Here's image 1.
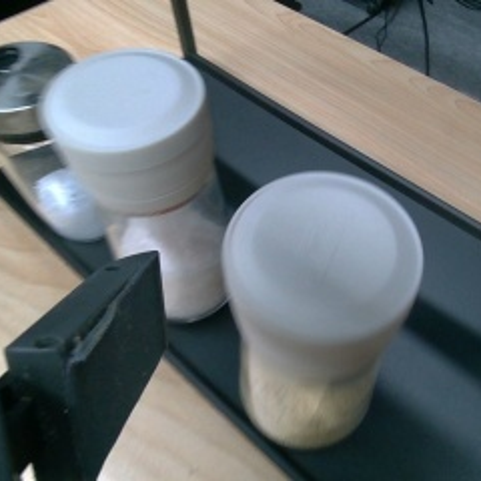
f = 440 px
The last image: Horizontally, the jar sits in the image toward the left.
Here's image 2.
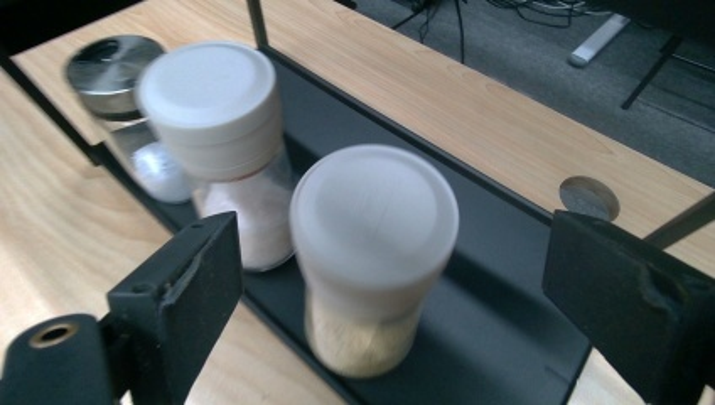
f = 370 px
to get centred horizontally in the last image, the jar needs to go right.
